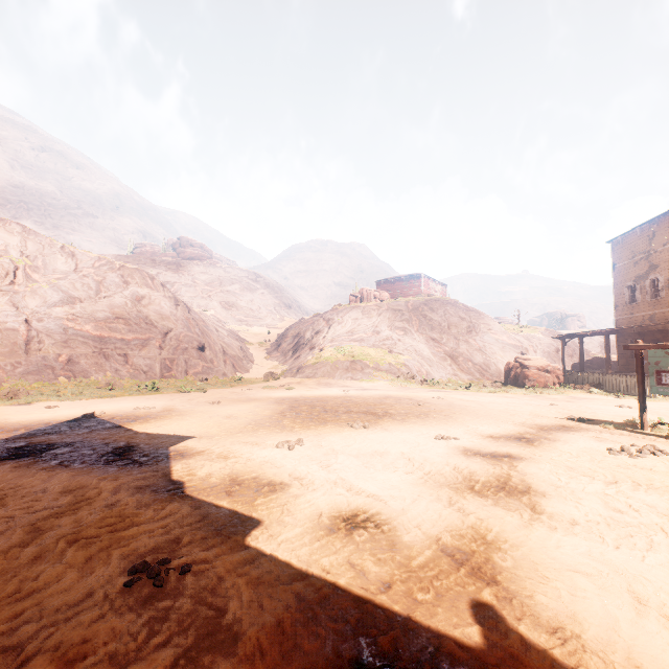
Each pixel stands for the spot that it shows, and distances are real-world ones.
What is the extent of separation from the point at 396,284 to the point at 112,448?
49.0 metres

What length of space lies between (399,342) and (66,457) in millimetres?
25164

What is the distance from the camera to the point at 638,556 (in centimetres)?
324

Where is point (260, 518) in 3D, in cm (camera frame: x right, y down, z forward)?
(-88, 221, 400)

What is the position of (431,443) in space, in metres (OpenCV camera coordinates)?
(2.09, 2.36, 7.23)

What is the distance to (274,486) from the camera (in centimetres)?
500

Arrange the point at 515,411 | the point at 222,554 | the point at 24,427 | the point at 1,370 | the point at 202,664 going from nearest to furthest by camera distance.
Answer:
the point at 202,664, the point at 222,554, the point at 24,427, the point at 515,411, the point at 1,370

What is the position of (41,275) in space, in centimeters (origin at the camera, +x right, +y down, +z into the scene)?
(-2075, -418, 2367)

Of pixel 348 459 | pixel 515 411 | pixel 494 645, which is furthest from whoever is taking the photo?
pixel 515 411

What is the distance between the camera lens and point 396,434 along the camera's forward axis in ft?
27.4

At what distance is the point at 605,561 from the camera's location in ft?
10.4

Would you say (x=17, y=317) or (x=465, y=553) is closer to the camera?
(x=465, y=553)

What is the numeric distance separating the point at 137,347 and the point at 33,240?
529 inches

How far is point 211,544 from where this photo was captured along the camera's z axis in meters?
3.44

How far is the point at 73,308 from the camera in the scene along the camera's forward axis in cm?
2189

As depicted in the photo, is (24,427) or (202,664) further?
(24,427)

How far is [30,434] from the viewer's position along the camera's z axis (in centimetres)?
836

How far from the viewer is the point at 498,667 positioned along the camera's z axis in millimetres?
2084

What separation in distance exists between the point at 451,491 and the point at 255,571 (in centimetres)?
300

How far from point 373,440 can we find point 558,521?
4155 mm

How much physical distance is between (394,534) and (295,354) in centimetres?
2928

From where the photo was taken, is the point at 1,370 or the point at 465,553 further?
the point at 1,370

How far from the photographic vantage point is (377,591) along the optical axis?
9.07ft
